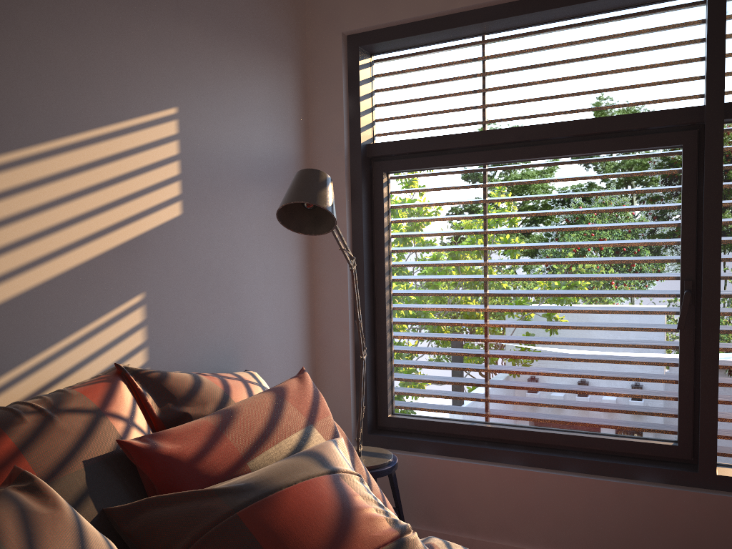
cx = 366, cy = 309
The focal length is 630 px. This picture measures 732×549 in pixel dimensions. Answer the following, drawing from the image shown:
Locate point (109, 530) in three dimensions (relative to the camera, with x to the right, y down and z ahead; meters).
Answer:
(-0.57, 0.49, 1.40)

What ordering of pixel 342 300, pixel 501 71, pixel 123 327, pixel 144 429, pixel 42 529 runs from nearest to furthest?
1. pixel 42 529
2. pixel 144 429
3. pixel 123 327
4. pixel 501 71
5. pixel 342 300

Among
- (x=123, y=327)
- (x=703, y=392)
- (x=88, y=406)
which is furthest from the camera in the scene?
(x=703, y=392)

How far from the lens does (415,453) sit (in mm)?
2934

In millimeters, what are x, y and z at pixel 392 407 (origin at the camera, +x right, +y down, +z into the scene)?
(129, 486, 3126)

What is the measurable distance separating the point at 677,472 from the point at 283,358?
5.50 feet

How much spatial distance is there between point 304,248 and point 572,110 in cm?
132

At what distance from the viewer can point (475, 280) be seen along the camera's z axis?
9.46 ft

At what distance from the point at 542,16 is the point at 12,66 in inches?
78.0

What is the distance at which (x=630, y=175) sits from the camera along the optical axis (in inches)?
101

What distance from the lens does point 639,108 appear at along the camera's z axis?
2.52 meters

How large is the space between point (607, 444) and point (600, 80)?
1499 mm

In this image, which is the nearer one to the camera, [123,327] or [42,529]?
[42,529]

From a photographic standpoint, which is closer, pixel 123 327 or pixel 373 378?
pixel 123 327

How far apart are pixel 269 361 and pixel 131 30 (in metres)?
1.37

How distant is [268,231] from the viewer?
2.73 m

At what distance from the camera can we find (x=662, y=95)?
8.14ft

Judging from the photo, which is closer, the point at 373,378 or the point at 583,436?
the point at 583,436

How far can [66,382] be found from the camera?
1.85m

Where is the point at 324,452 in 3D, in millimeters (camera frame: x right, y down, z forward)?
(-108, 369, 1628)

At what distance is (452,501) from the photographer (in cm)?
283

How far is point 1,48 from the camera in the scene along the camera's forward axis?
1.66m

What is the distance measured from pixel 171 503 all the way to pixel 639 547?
6.32 feet
